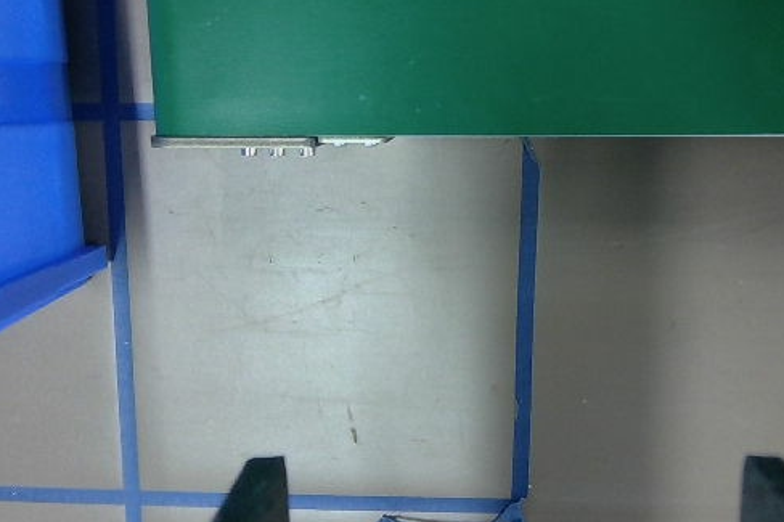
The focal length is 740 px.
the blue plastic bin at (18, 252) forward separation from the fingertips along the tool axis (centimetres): 20.6
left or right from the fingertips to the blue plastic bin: left
